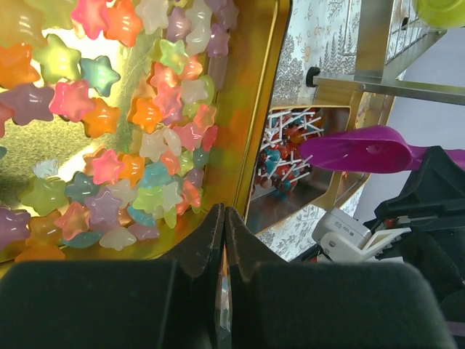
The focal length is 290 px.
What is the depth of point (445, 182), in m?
0.277
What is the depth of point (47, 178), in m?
0.148
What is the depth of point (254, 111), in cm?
20.1
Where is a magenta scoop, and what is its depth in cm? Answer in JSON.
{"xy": [375, 149], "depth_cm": 33.2}
